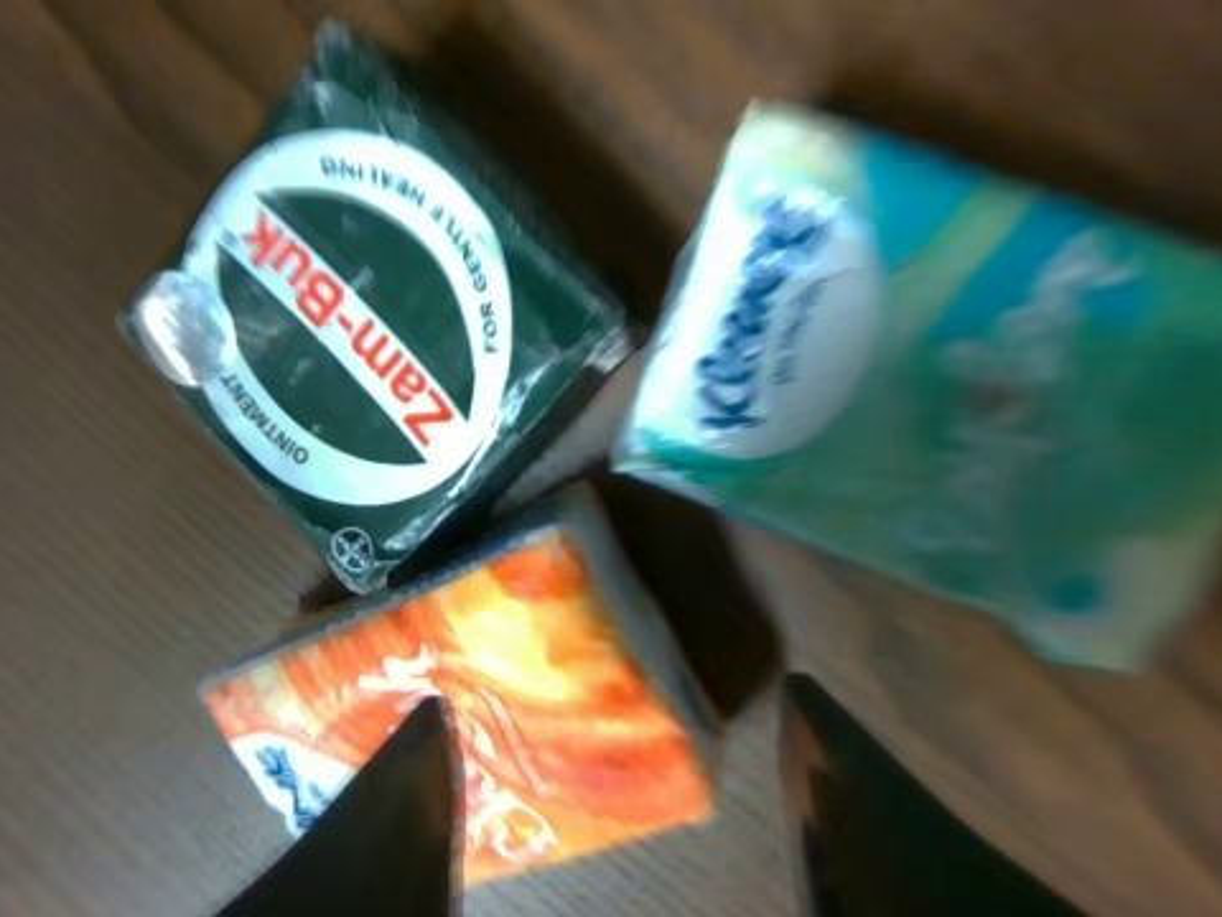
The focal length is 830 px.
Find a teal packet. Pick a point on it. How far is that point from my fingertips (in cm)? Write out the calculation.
Where the fingertips would meet: pixel (594, 757), depth ≈ 9.5 cm
Teal packet: pixel (978, 383), depth ≈ 9.8 cm
Forward = object depth - fingertip depth = 9.8 - 9.5 = 0.3 cm
Right of the fingertips ≈ 4.6 cm
Down from the fingertips ≈ -4.3 cm
Distance = sqrt(forward^2 + right^2 + down^2) = sqrt(0.3^2 + 4.6^2 + (-4.3)^2) = 6.3 cm
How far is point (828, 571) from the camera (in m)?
0.138
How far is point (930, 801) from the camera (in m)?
0.067
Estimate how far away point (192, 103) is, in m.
0.150
